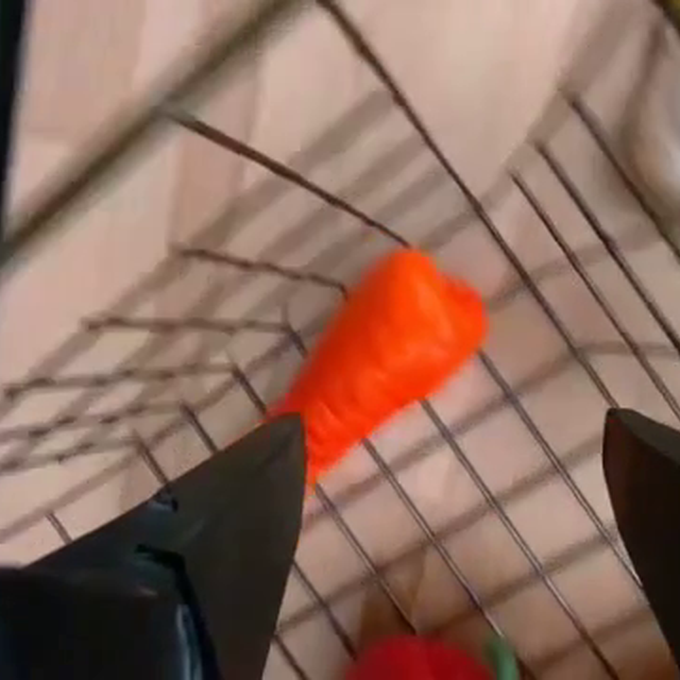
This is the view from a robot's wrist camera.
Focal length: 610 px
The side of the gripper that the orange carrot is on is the left.
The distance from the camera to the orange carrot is 16.8 centimetres.
